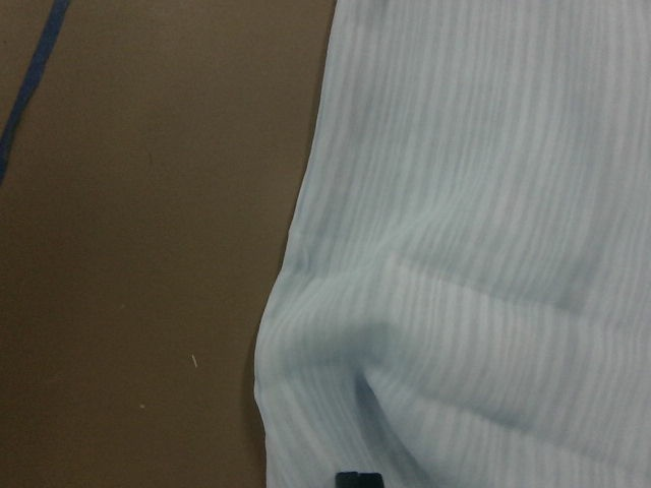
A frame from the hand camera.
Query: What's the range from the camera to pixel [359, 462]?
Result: 162 millimeters.
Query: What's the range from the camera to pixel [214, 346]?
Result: 184 millimeters.
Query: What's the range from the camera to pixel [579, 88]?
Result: 173 millimeters.
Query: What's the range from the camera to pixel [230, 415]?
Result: 177 millimeters.
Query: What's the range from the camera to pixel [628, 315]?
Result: 156 millimeters.
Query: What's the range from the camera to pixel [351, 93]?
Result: 191 millimeters.
